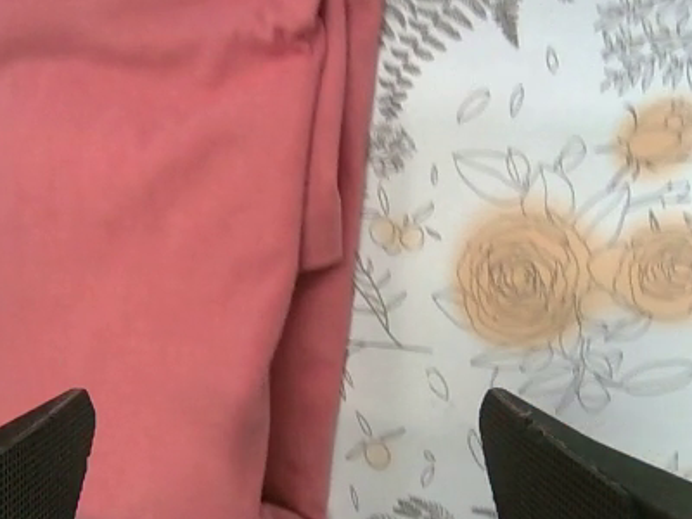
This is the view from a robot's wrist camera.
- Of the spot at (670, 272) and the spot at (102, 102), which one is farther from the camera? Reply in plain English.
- Probably the spot at (102, 102).
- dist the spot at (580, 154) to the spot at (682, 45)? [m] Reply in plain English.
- Roughly 0.039 m.
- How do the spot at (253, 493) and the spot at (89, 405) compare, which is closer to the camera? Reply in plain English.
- The spot at (89, 405) is in front.
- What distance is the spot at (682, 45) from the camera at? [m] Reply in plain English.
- Approximately 0.205 m.
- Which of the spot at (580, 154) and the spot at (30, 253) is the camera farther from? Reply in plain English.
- The farther one is the spot at (30, 253).
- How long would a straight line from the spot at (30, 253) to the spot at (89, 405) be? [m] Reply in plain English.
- Straight line: 0.139 m.
